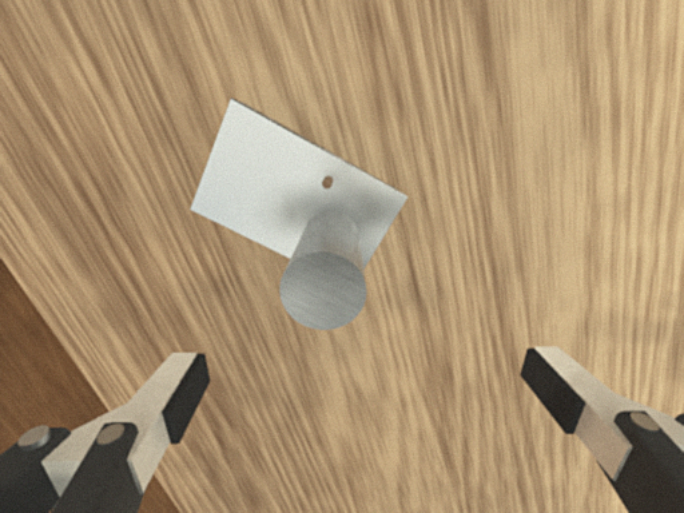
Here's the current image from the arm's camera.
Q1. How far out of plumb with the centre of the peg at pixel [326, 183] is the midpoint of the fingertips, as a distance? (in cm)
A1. 4.7

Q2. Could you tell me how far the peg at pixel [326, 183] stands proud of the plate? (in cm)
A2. 1.3

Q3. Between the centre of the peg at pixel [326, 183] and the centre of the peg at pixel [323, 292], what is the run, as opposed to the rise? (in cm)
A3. 3.1

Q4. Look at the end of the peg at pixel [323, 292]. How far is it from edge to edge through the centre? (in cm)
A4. 3.1

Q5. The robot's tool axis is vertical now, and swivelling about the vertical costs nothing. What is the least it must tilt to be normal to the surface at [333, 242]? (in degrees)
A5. 90

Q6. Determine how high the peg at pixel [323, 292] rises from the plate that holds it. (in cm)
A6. 6.6

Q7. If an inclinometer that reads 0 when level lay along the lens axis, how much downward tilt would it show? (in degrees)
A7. 70

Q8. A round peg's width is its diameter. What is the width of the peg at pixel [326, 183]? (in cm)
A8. 0.5

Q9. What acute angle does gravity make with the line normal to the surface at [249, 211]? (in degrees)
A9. 0

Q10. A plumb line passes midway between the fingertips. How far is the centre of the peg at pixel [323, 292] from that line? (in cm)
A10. 2.0

